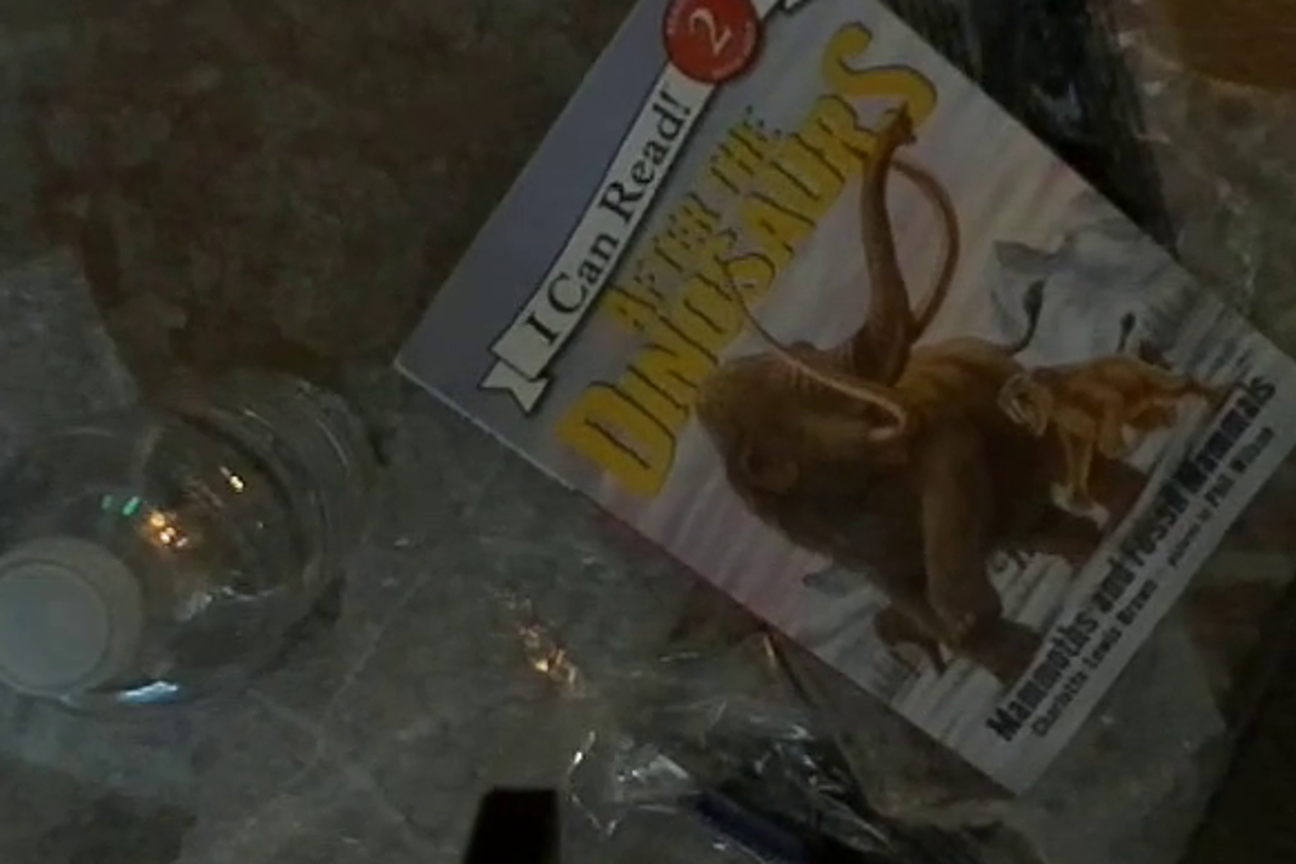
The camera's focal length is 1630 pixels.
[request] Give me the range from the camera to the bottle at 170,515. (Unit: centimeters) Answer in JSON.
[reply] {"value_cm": 32.6}
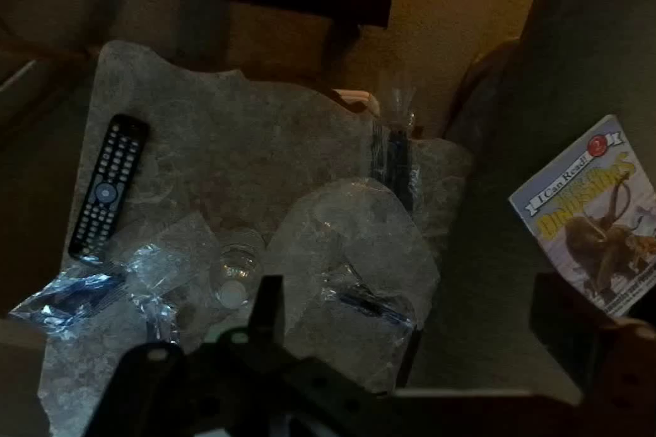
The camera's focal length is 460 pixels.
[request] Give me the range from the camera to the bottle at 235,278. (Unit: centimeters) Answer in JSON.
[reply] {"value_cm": 50.4}
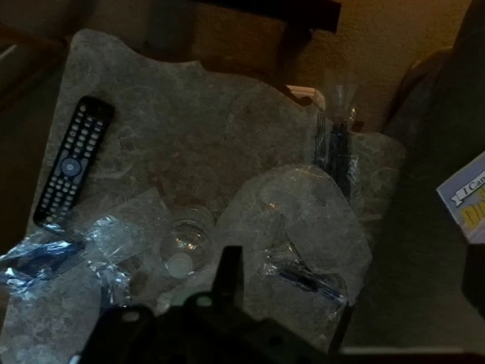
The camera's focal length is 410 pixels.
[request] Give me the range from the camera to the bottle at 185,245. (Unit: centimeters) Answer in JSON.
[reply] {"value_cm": 49.5}
